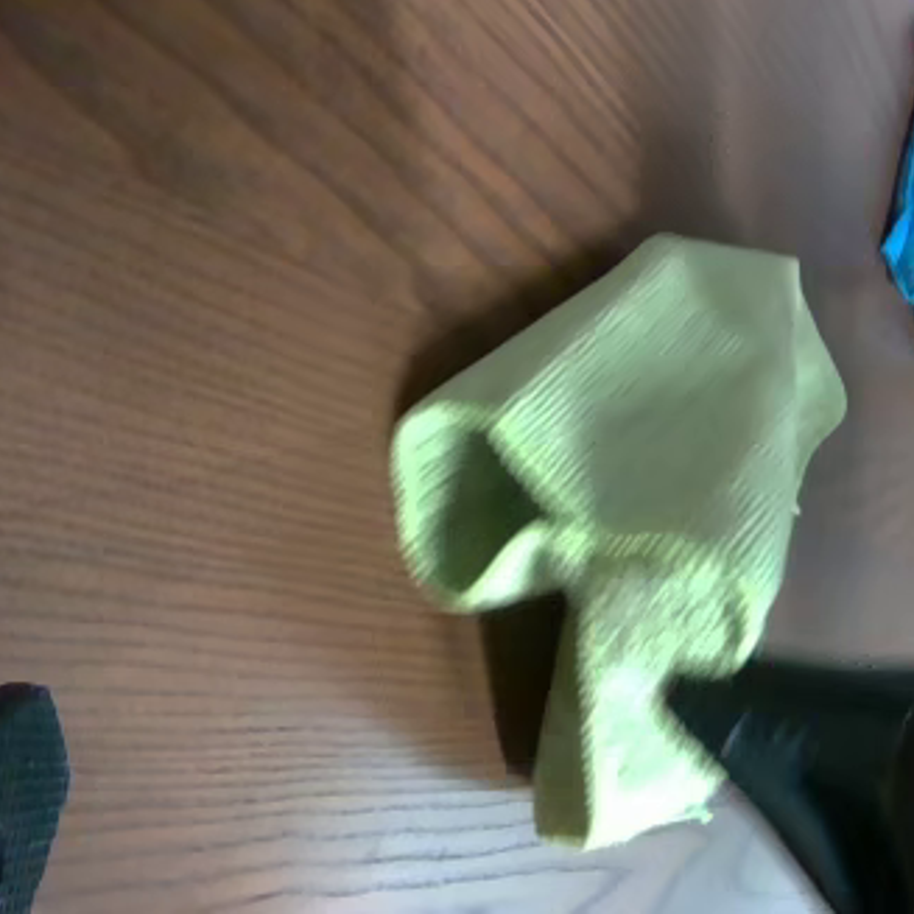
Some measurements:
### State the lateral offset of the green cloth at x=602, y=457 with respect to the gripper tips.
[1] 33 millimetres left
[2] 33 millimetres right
2

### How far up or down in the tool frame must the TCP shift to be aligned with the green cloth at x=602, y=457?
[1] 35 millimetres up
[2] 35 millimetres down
2

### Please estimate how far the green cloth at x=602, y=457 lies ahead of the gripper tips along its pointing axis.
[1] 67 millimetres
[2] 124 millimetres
2

